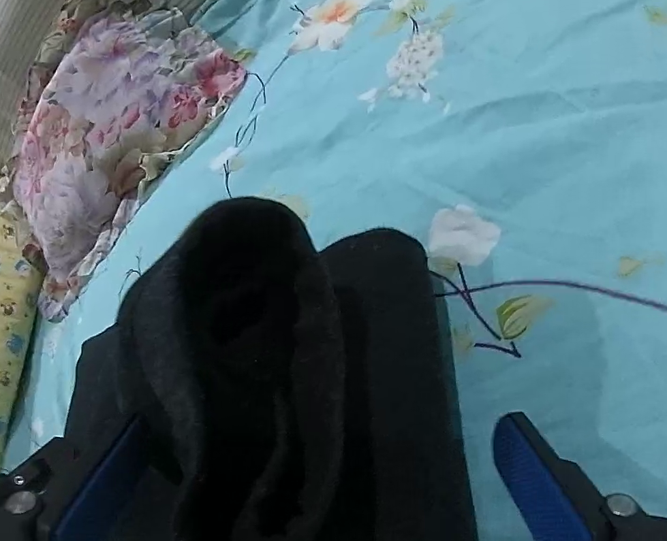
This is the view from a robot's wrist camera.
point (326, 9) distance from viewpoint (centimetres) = 34
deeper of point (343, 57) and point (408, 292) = point (343, 57)
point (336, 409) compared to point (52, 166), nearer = point (336, 409)
